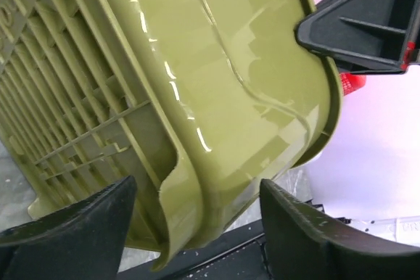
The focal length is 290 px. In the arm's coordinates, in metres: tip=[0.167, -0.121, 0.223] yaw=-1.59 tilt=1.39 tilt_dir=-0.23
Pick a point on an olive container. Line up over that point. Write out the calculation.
Olive container: pixel (223, 81)
Where the gripper would land: (195, 182)
Error right in the picture ≈ -0.018 m, ignoring height (the point only appears right of the landing spot because of the viewpoint)
Error up in the picture ≈ 0.038 m
Picture right, in the arm's axes = (cos(yaw), sin(yaw)) = (cos(-1.59), sin(-1.59)) = (-0.019, -1.000)
Picture up, in the arm's axes = (-sin(yaw), cos(yaw)) = (1.000, -0.019)
Move = error right · picture right + error up · picture up = -0.018 · (-0.019, -1.000) + 0.038 · (1.000, -0.019) = (0.038, 0.017) m
Target = tip + move = (0.167, -0.121) + (0.038, 0.017) = (0.205, -0.104) m
Distance to move = √(0.038² + 0.017²) = 0.042 m
Already lined up (within 0.02 m)? 0.042 ≥ 0.02, so no
